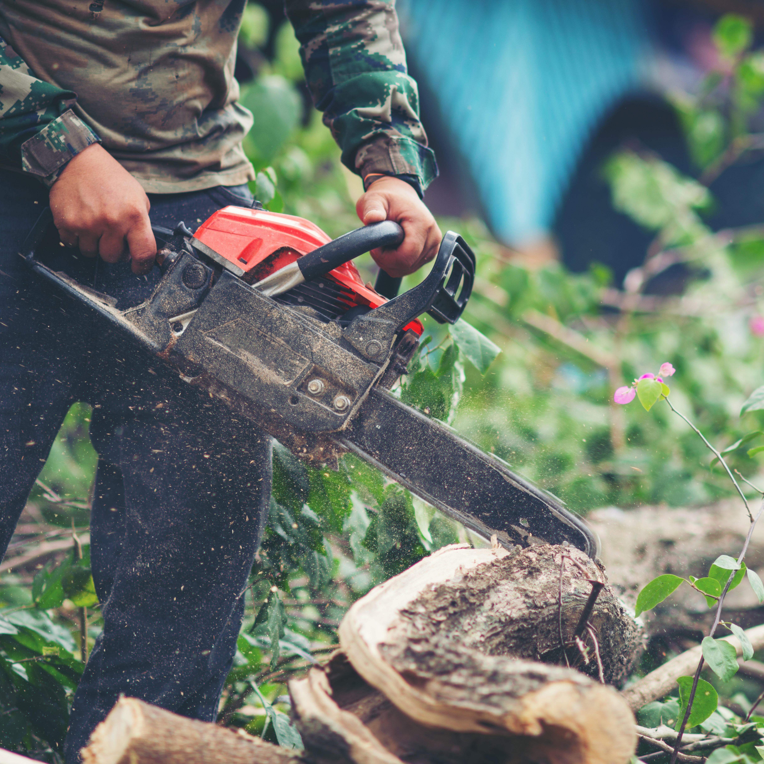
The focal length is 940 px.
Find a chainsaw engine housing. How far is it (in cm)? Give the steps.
Pixel: (286, 328)
Edge pixels: (25, 255), (458, 317)
Apparent span = √((458 − 25)² + (317 − 255)²) = 437 px
Physical span ≈ 36.1 cm
Depth = focal length × physical span / apparent span = 940 × 36.1 / 437 = 77.7 cm
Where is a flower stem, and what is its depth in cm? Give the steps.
Pixel: (714, 453)
Edge pixels: (669, 395), (753, 520)
Apparent span = √((753 − 669)² + (520 − 395)²) = 151 px
Physical span ≈ 14.1 cm
Depth = focal length × physical span / apparent span = 940 × 14.1 / 151 = 87.8 cm
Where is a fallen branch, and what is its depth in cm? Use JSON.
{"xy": [758, 640], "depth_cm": 96.5}
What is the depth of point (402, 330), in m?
0.787
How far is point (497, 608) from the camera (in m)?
0.703
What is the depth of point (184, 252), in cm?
77.3
